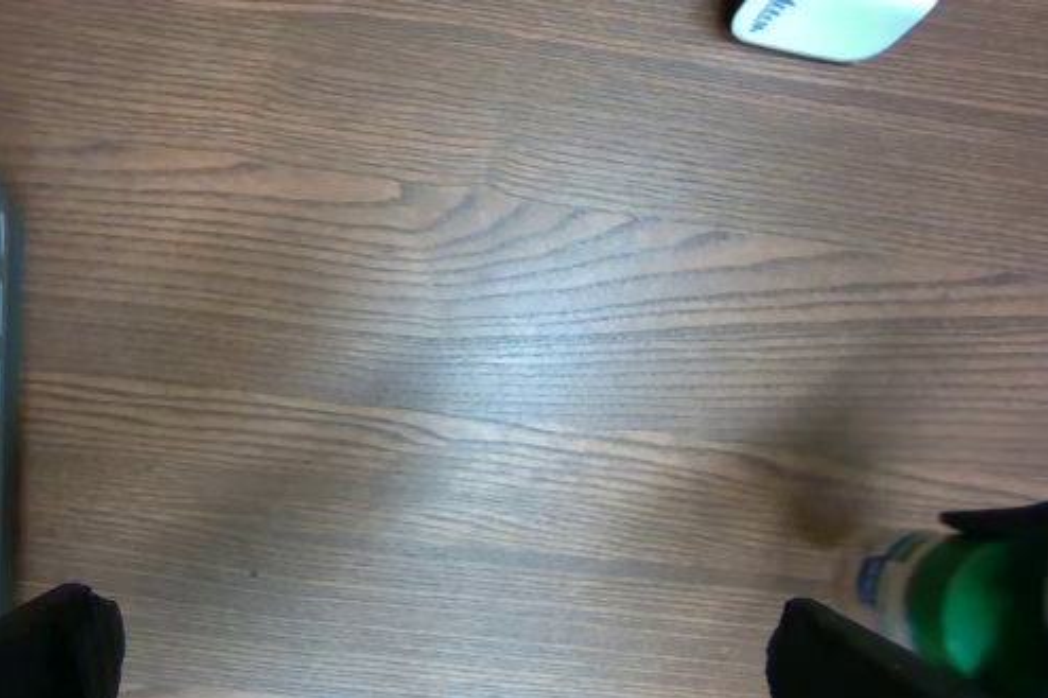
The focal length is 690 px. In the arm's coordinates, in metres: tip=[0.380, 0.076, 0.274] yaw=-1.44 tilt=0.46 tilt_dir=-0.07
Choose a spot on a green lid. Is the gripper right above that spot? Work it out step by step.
Green lid: pixel (985, 637)
Going straight down, the gripper lands at: (387, 445)
Gap right in the image ≈ 0.230 m
Gap up in the image ≈ -0.063 m
Image right, in the arm's axes = (cos(yaw), sin(yaw)) = (cos(-1.44), sin(-1.44)) = (0.130, -0.991)
Image up, in the arm's axes = (-sin(yaw), cos(yaw)) = (0.991, 0.130)
Move = gap right × image right + gap up × image up = 0.230 × (0.130, -0.991) + (-0.063) × (0.991, 0.130) = (-0.033, -0.236) m
New position = tip + move = (0.380, 0.076) + (-0.033, -0.236) = (0.347, -0.160) m
Length of the move = √((-0.033)² + (-0.236)²) = 0.238 m
Lined up (within 0.02 m)? 0.238 ≥ 0.02, so no
